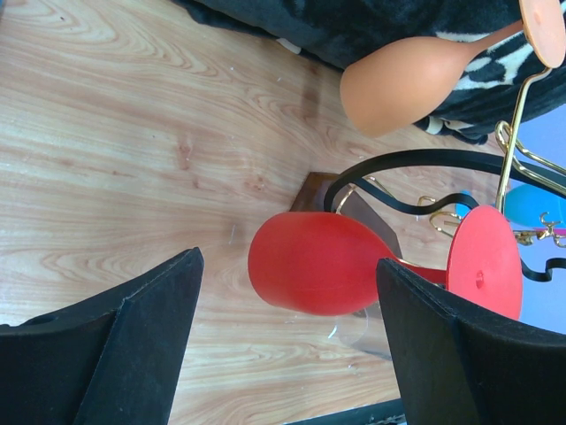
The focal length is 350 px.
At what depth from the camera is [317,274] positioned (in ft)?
0.712

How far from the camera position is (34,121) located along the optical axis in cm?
27.5

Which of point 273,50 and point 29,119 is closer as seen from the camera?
point 29,119

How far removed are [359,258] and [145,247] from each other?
213 millimetres

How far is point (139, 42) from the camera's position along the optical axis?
32.7 centimetres

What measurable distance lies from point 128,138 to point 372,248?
0.805 feet

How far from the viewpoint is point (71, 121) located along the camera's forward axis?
290 mm

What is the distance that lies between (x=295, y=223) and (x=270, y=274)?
42 millimetres

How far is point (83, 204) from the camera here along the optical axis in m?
0.293

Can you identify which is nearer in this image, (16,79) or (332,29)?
(16,79)

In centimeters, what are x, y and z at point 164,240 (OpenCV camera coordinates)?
(-12.0, 2.4, 33.3)

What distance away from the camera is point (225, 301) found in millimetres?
368

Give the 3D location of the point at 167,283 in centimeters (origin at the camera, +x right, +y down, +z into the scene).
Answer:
(-3.8, 2.1, 10.9)

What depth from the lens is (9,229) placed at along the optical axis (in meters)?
0.262

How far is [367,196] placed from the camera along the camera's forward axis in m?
0.510

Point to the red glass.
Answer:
[309,266]

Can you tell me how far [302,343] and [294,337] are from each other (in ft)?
0.050

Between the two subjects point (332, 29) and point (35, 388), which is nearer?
point (35, 388)
